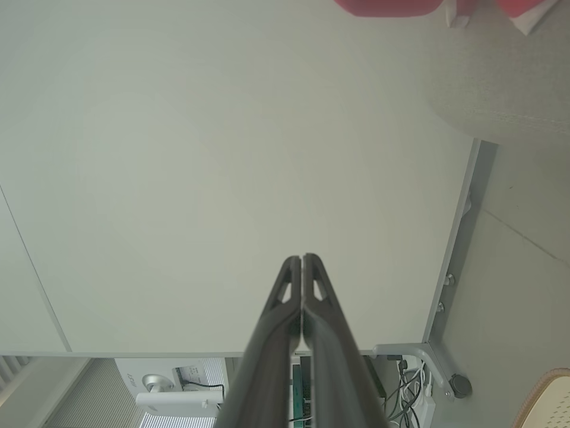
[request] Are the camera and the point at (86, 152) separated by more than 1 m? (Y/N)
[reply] N
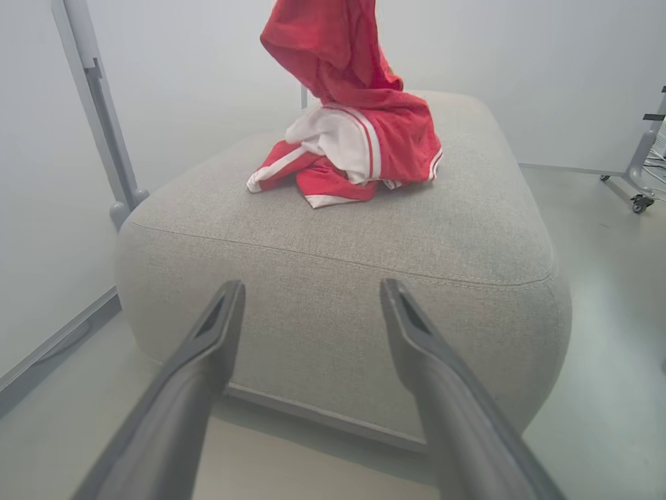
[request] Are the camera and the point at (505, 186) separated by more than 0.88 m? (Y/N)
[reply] N
